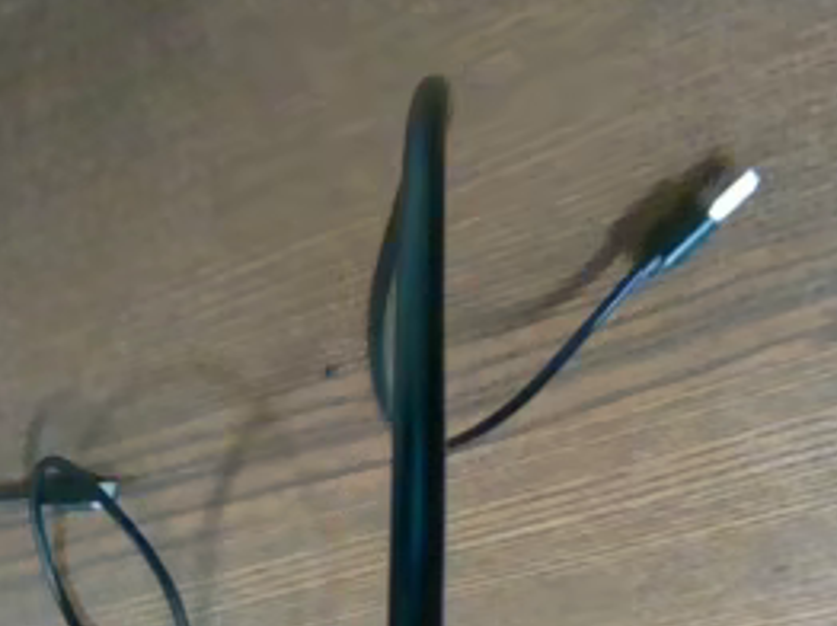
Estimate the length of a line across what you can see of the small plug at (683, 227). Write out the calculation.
Real span ≈ 3.4 cm
Edge pixels: (644, 267), (741, 170)
Span in the image = √((741 - 644)² + (267 - 170)²) = 137 px
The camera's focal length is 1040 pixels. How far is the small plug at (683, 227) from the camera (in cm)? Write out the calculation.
Depth = focal length × real span / span in the image = 1040 × 3.4 / 137 = 25.8 cm
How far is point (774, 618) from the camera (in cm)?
27.2
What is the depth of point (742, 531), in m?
0.271
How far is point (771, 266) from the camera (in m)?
0.260
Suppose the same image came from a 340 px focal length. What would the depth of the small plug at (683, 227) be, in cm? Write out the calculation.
Depth = focal length × real span / span in the image = 340 × 3.4 / 137 = 8.4 cm
